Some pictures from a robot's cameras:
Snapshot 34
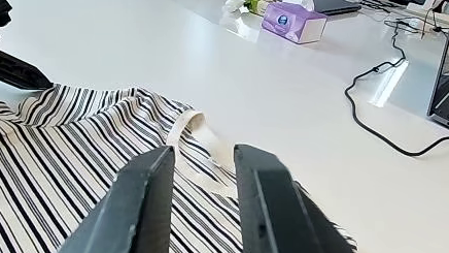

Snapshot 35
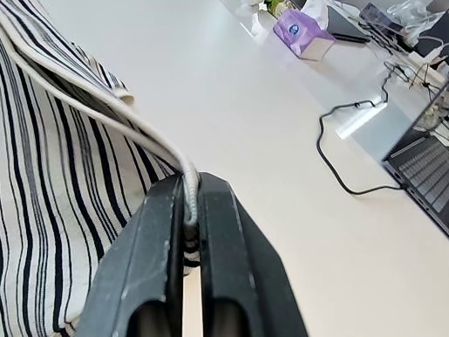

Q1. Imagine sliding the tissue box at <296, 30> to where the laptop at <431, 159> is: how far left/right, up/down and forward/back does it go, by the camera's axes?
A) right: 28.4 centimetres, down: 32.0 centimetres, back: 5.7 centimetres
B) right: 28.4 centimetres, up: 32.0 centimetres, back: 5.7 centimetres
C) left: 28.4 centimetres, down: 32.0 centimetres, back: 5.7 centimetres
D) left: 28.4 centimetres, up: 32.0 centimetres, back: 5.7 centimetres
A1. A) right: 28.4 centimetres, down: 32.0 centimetres, back: 5.7 centimetres

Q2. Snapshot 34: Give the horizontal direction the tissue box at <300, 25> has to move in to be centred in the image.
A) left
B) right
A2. A) left

